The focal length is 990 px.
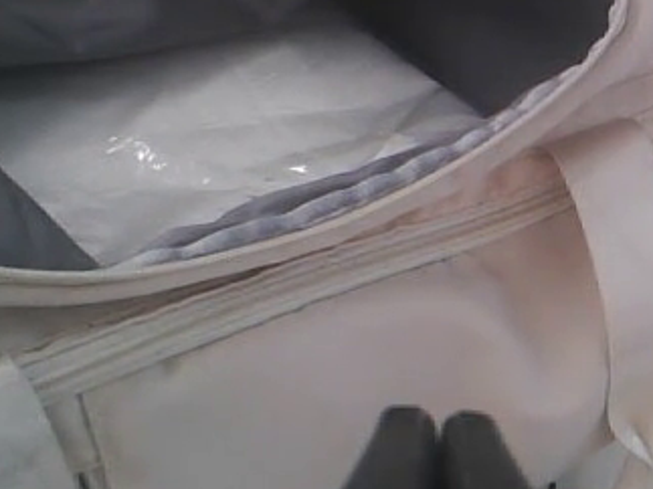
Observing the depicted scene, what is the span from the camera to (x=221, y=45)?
488 mm

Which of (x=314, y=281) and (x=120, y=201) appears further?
(x=120, y=201)

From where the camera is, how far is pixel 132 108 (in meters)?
0.46

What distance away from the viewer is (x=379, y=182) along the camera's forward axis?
1.051 ft

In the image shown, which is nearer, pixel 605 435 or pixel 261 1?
pixel 605 435

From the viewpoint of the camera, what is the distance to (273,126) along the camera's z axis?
44.8 cm

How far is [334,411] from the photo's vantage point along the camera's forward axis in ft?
1.06

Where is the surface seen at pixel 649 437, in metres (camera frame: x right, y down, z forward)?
(0.123, 0.073, 0.370)

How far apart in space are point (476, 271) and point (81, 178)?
17.3 centimetres

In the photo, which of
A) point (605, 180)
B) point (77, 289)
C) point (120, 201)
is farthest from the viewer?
point (120, 201)

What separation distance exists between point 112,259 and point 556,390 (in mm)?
174

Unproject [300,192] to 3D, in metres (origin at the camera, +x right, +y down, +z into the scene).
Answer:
(-0.008, -0.017, 0.324)

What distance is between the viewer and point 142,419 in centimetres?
30.5

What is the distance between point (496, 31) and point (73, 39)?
0.614 ft

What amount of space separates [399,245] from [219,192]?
0.11 m

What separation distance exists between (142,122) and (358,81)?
9.9 centimetres

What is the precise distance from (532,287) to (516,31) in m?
0.14

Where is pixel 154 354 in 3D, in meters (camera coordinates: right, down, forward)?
(-0.050, 0.032, 0.304)

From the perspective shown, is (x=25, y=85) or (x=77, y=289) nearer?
(x=77, y=289)

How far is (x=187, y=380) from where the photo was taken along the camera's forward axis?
30.8 centimetres

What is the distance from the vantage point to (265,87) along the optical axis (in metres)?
0.47

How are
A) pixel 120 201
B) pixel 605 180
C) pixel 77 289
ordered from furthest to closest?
pixel 120 201, pixel 605 180, pixel 77 289

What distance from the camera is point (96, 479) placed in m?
0.30
